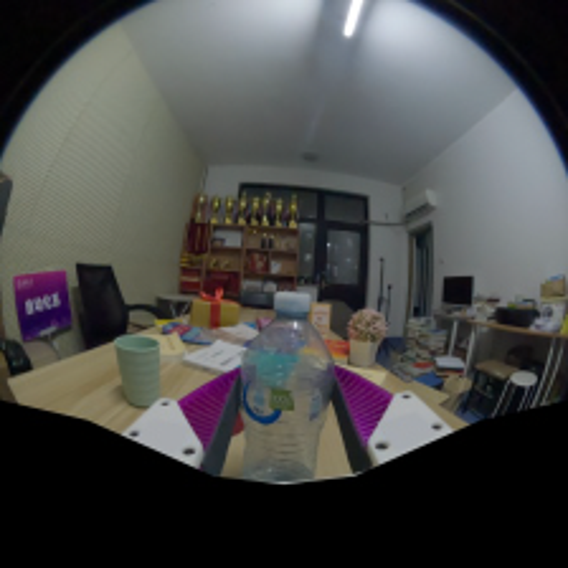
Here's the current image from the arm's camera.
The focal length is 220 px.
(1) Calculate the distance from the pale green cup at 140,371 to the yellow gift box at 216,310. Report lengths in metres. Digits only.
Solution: 0.63
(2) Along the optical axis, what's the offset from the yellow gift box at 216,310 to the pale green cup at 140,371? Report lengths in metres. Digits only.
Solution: -0.63
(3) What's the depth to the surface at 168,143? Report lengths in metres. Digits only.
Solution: 2.09
